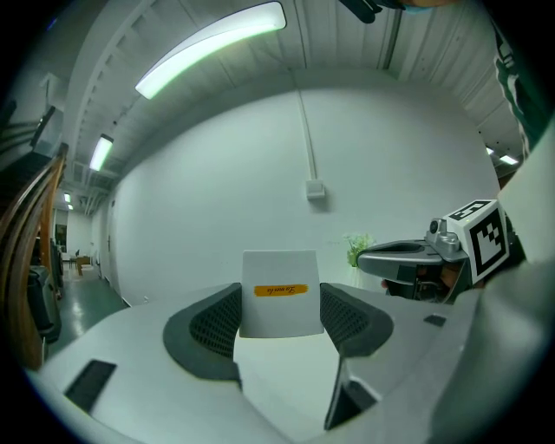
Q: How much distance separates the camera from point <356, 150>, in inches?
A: 24.2 in
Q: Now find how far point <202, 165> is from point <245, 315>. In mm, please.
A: 1088 mm
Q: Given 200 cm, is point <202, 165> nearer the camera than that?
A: Yes
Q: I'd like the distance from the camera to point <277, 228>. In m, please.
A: 0.675 m
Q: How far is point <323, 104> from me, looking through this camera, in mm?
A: 692 mm
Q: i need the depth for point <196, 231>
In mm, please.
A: 813 mm
